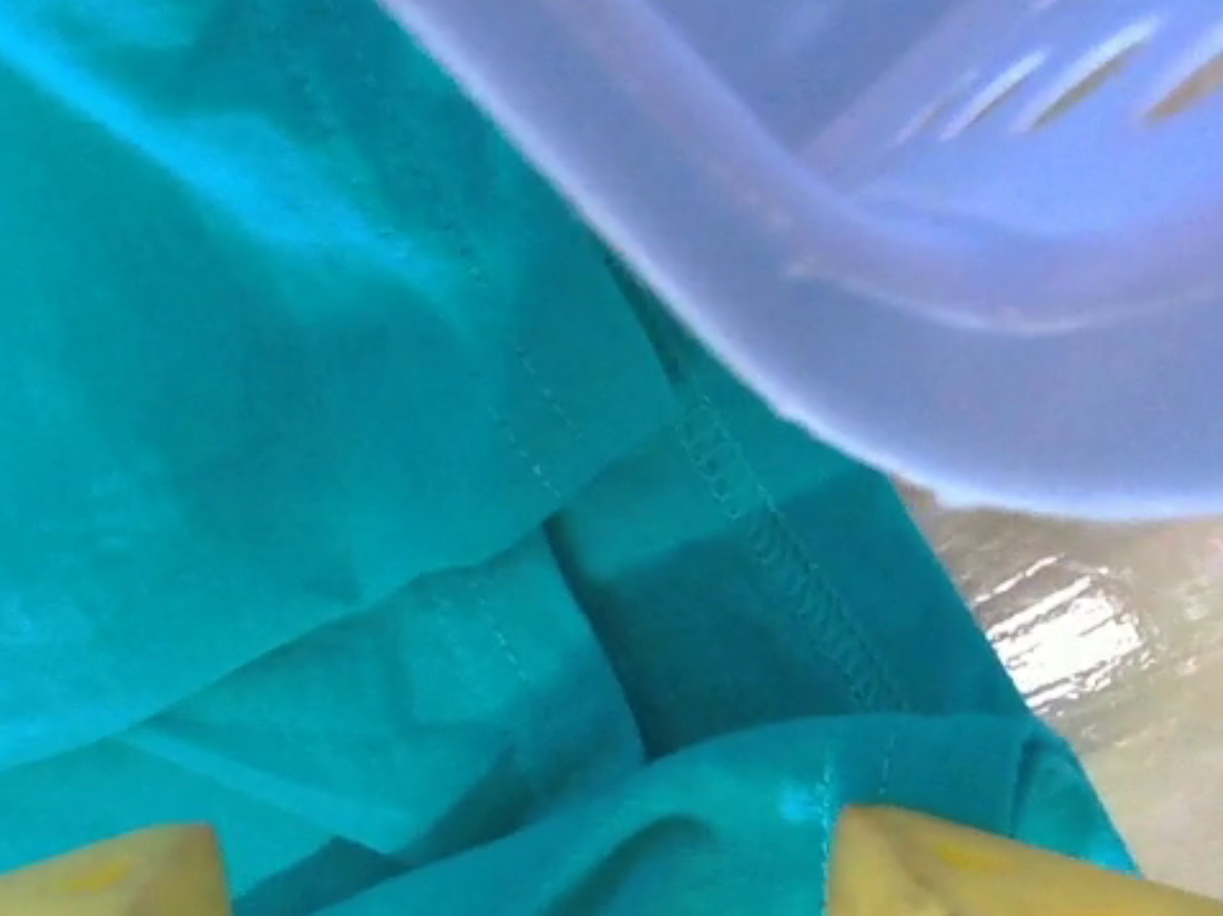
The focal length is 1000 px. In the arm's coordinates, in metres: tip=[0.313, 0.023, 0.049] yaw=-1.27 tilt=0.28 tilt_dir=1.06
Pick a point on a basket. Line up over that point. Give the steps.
Basket: pixel (914, 165)
Spot straight below the gripper: (573, 714)
Offset right in the image ≈ 0.035 m
Offset up in the image ≈ 0.063 m
Image right, in the arm's axes = (cos(yaw), sin(yaw)) = (cos(-1.27), sin(-1.27)) = (0.296, -0.955)
Image up, in the arm's axes = (-sin(yaw), cos(yaw)) = (0.955, 0.296)
Move = offset right × image right + offset up × image up = 0.035 × (0.296, -0.955) + 0.063 × (0.955, 0.296) = (0.071, -0.015) m
Target = tip + move = (0.313, 0.023) + (0.071, -0.015) = (0.384, 0.008) m
Distance to move = √(0.071² + (-0.015)²) = 0.073 m
Lined up before the move (within 0.02 m)? 0.073 ≥ 0.02, so no
